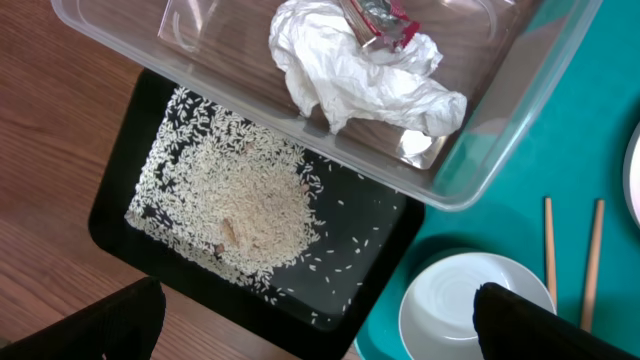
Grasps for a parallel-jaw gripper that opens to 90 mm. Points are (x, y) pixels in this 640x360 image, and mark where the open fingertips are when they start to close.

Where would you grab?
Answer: [[444, 224], [489, 285]]

